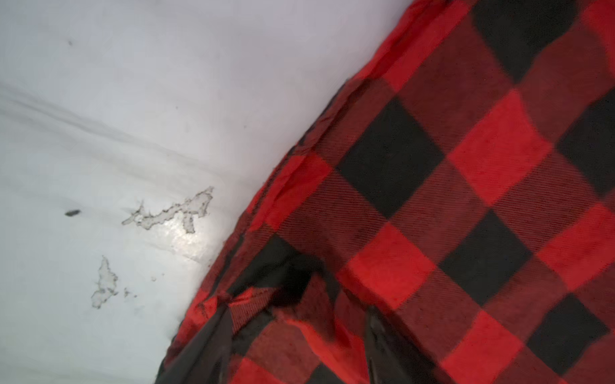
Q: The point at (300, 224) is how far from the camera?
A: 10.7 cm.
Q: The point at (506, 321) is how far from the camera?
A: 13.4 cm.
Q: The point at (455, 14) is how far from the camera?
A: 9.5 cm.
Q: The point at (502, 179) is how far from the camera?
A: 11.5 cm.
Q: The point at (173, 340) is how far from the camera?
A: 12.1 cm.
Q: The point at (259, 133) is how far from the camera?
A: 10.6 cm.
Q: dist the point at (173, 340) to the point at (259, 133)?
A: 11.4 cm.
